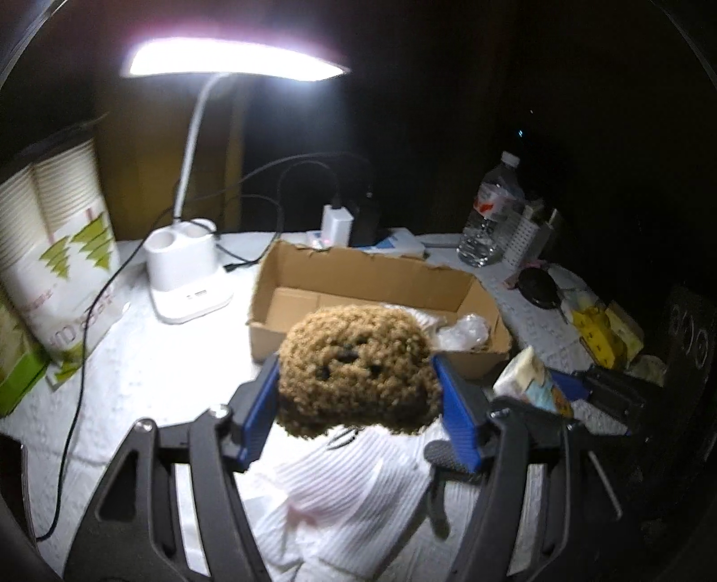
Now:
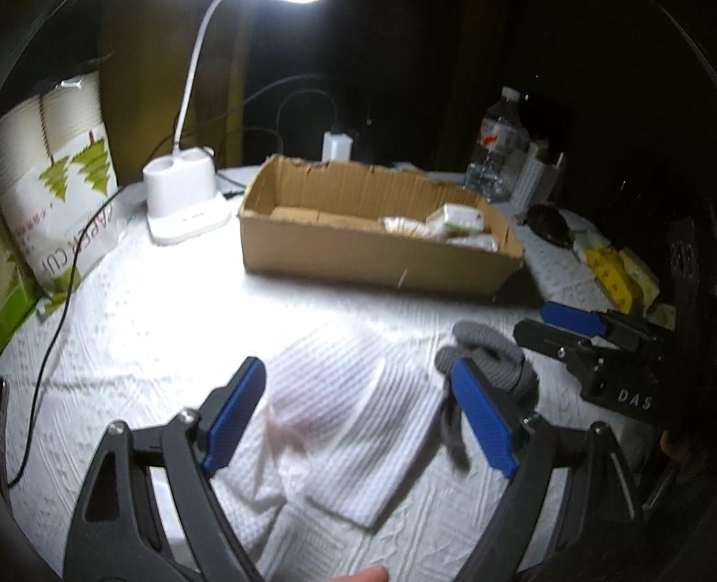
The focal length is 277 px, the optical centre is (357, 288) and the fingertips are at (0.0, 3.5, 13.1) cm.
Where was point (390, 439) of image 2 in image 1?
[385, 516]
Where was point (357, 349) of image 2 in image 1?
[360, 452]
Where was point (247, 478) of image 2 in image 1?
[274, 551]
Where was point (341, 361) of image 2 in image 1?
[348, 464]
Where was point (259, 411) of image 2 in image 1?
[282, 502]
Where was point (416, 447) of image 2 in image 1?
[406, 520]
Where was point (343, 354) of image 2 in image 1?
[350, 458]
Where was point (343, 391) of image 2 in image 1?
[349, 486]
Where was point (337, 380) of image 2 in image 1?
[345, 478]
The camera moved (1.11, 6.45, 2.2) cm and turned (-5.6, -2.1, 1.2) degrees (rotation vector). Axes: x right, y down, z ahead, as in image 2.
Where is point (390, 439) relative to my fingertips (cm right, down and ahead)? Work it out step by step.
Match in image 1: (385, 516)
Lens distortion: too large to triangulate
Estimated depth ≈ 14.6 cm
Right of the camera ≈ 2.0 cm
Down from the camera ≈ 8.9 cm
Offset = (right, down, depth) - fingertips = (2.0, 8.9, 14.6) - (0.0, 3.5, 13.1) = (2.0, 5.4, 1.5) cm
Between the fingers? no
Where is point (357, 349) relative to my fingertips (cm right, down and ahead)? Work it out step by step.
Match in image 1: (360, 452)
Lens distortion: too large to triangulate
Estimated depth ≈ 16.1 cm
Right of the camera = (x - centre x) · depth / focal length = (357 - 357) · 16.1 / 277 = 0.0 cm
Down from the camera = (y - centre y) · depth / focal length = (349 - 288) · 16.1 / 277 = 3.5 cm
Offset = (right, down, depth) - fingertips = (0.0, 3.5, 16.1) - (0.0, 3.5, 13.1) = (0.0, 0.0, 3.0) cm
Between the fingers? no
